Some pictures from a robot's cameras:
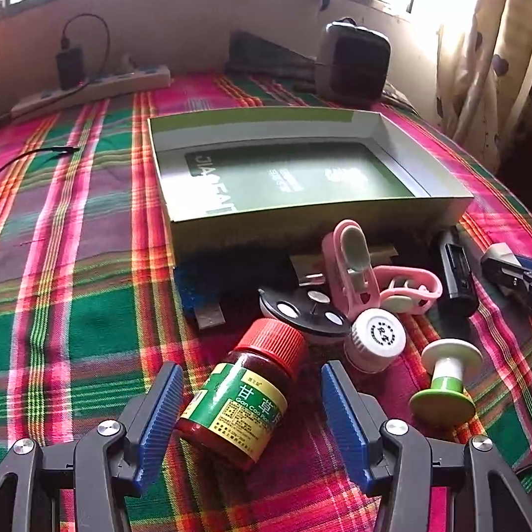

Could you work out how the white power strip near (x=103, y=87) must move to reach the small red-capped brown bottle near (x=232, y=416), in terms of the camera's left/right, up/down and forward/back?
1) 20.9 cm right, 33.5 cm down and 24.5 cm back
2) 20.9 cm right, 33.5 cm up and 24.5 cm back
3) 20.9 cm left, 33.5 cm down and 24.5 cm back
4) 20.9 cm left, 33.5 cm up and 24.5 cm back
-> 1
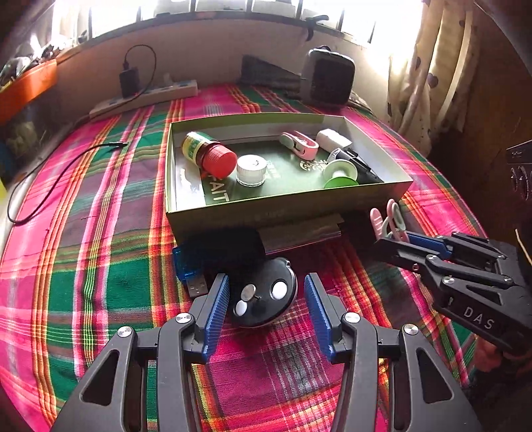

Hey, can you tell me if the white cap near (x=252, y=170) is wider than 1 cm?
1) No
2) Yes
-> 2
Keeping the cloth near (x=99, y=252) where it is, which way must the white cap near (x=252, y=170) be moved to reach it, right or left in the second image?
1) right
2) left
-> 2
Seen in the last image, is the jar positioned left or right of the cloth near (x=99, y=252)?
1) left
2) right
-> 2
